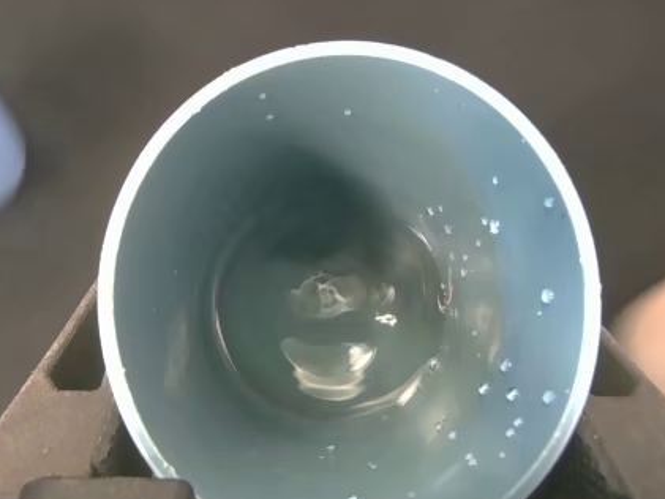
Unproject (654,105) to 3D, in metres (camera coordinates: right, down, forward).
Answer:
(0.170, -0.076, 0.287)

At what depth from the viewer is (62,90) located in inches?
11.11

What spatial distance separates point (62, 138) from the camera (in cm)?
27.6

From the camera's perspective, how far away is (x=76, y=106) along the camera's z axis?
11.03 inches

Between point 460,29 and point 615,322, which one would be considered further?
point 460,29

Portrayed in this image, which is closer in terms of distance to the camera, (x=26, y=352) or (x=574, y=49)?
(x=26, y=352)

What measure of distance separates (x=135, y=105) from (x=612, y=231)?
0.262m

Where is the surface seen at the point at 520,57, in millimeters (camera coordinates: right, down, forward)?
(102, -105, 292)

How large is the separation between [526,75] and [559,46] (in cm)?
2.6

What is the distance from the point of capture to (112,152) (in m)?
0.275

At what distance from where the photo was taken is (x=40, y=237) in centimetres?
26.3

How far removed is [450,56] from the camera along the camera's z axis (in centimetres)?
29.2

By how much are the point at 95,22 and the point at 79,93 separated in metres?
0.047

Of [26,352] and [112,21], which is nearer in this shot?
[26,352]

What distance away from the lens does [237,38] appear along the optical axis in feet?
0.956

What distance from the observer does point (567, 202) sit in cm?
8.3

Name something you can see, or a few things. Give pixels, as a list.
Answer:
- little clear water (329, 322)

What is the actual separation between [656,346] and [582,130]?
0.405 feet
